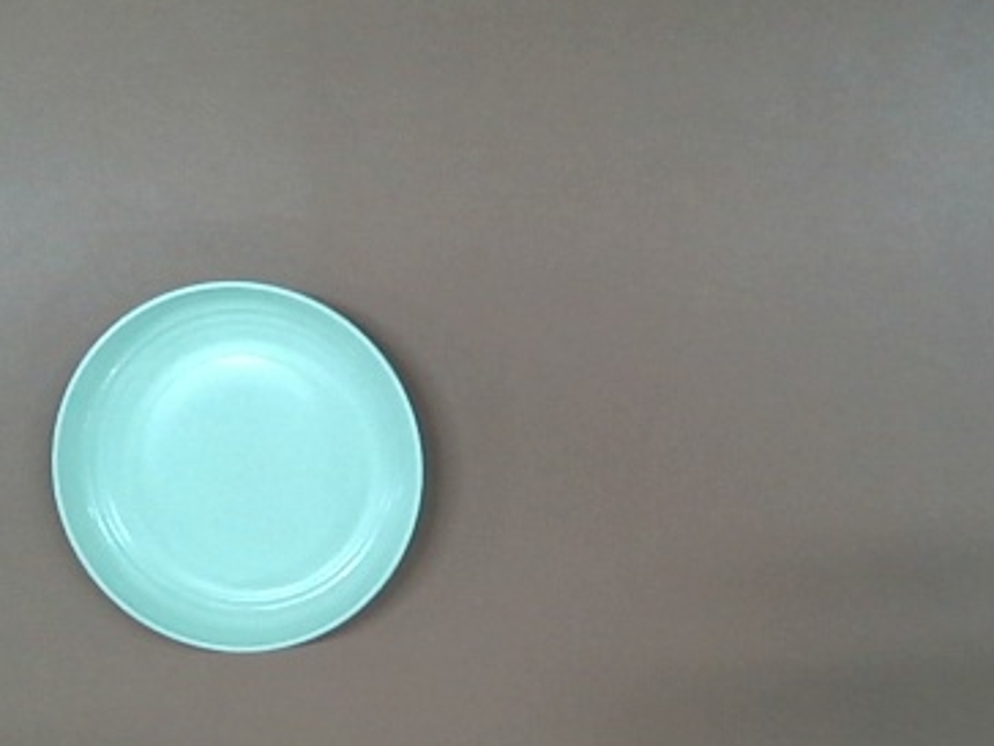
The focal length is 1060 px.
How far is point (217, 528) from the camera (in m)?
0.586
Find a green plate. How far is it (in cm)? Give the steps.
Location: (241, 465)
Endpoints: (53, 467), (424, 467)
Apparent span = 424 − 53 = 371 px
True span ≈ 19.9 cm
Distance from the camera = focal length × true span ÷ apparent span = 1060 × 19.9 ÷ 371 = 56.9 cm
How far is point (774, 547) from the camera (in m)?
0.586
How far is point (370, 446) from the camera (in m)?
0.576
